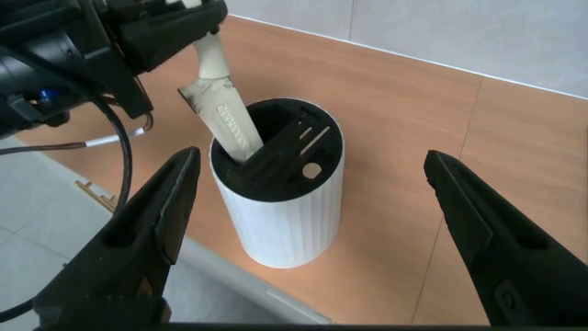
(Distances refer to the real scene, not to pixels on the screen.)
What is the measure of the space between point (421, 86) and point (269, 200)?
0.484 m

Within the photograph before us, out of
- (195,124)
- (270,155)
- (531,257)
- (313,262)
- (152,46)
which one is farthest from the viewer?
(195,124)

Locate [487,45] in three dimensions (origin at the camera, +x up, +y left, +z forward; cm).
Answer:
(22.9, -37.0, 56.3)

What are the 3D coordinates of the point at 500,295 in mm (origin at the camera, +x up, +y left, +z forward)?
(-36, -59, 84)

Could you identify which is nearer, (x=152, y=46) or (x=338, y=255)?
(x=152, y=46)

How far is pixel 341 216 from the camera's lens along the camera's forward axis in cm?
47.0

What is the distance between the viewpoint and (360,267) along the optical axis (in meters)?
0.420

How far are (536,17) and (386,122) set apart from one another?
29.2 cm

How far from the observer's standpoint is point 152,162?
1.852 ft

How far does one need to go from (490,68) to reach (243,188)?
22.44 inches

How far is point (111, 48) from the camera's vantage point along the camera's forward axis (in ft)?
0.635

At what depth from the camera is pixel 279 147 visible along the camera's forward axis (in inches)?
12.80

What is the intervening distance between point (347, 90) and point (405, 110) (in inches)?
5.11

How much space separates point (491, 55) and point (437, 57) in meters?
0.096

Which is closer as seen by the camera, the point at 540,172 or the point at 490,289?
the point at 490,289

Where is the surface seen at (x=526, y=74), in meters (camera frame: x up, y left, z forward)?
(0.175, -0.449, 0.568)

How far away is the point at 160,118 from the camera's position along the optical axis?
64.1 cm

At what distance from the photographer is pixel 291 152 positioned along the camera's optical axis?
32.1cm

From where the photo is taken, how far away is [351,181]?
1.671 ft

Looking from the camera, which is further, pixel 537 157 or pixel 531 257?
pixel 537 157

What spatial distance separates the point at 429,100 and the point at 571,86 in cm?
24.2

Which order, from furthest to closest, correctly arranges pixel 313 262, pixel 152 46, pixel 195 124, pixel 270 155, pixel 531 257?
pixel 195 124 > pixel 313 262 > pixel 270 155 > pixel 152 46 > pixel 531 257

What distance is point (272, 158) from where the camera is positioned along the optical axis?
1.042ft
